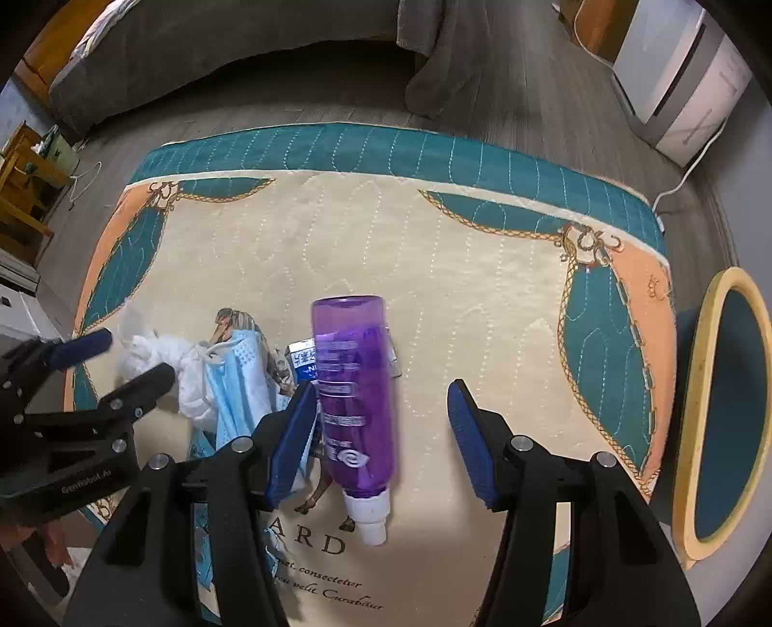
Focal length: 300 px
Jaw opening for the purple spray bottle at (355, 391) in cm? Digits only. 3.0
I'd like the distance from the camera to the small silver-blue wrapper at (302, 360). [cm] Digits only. 14.8
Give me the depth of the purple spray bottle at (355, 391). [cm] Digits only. 11.5
